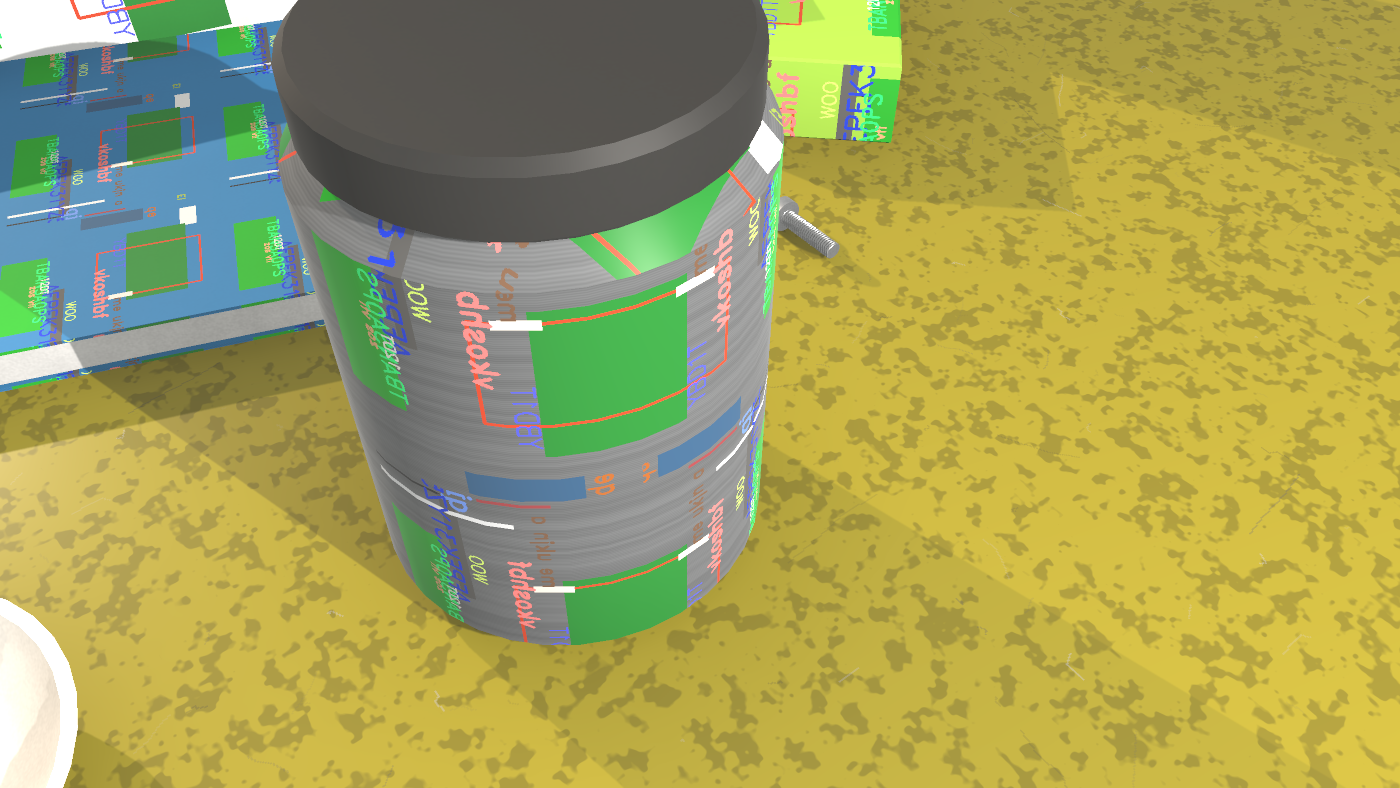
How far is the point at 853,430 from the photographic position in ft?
0.956

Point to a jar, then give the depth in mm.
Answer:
(544, 289), 172 mm

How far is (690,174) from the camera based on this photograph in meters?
0.174

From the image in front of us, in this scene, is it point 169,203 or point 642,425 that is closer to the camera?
point 642,425

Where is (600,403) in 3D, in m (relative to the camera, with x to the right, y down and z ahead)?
(-0.016, 0.002, 0.192)

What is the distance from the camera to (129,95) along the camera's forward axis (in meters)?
0.366

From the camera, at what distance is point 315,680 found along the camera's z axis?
9.59 inches

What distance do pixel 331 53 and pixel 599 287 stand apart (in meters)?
0.054

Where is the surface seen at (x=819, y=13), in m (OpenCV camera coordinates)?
(0.037, -0.119, 0.373)

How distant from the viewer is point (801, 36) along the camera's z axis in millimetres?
363

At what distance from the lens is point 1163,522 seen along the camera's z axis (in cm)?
27.3

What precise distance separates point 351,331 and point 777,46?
8.15 inches

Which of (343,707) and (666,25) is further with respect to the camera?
(343,707)

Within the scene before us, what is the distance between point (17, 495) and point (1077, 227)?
0.939ft

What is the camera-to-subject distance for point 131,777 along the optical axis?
9.02 inches

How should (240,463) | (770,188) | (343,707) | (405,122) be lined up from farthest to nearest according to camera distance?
1. (240,463)
2. (343,707)
3. (770,188)
4. (405,122)

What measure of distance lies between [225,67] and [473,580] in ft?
0.751

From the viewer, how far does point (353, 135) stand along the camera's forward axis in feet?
0.542
